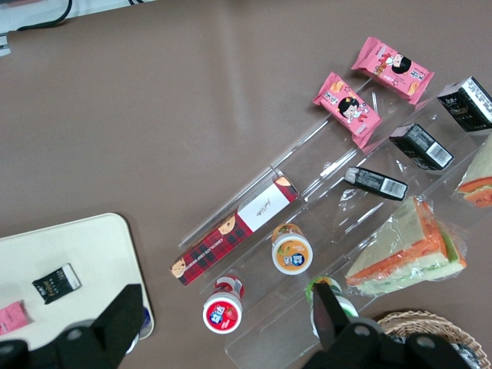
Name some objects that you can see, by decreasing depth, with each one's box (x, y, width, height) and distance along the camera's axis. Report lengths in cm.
- white tray: [0, 214, 155, 136]; 59.0 cm
- clear plastic tray: [184, 81, 304, 288]; 58.3 cm
- woven wicker basket: [378, 311, 113, 58]; 52.3 cm
- pink snack packet: [313, 72, 68, 76]; 47.9 cm
- pink snack packet: [351, 37, 83, 68]; 47.0 cm
- red plaid cookie box: [171, 176, 128, 109]; 45.7 cm
- small black box: [344, 167, 64, 34]; 41.1 cm
- small black box: [389, 123, 65, 47]; 40.3 cm
- small black box: [437, 77, 55, 54]; 39.9 cm
- wrapped sandwich: [346, 197, 120, 98]; 32.6 cm

